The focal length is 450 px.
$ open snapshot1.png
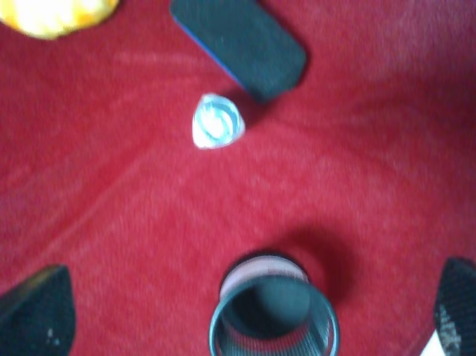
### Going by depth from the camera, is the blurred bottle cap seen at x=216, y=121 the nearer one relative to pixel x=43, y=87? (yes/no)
Yes

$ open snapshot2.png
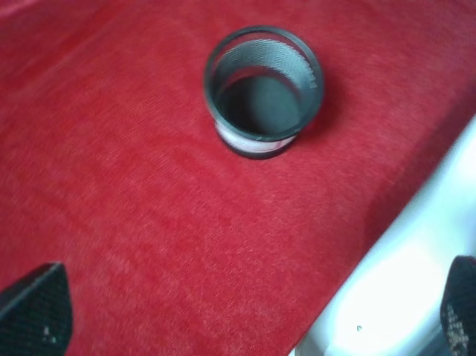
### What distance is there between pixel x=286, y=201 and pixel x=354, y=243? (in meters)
0.07 m

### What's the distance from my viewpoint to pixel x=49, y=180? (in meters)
0.42 m

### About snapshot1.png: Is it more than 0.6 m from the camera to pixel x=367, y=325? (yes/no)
No

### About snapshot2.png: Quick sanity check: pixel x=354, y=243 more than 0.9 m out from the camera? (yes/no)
No

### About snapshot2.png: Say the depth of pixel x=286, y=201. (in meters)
0.42 m

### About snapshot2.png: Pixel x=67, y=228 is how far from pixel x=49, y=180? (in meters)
0.05 m

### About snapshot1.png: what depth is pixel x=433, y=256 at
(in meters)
0.40 m

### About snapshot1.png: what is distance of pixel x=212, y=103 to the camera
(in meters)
0.31 m

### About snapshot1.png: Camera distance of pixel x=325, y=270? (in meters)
0.40 m

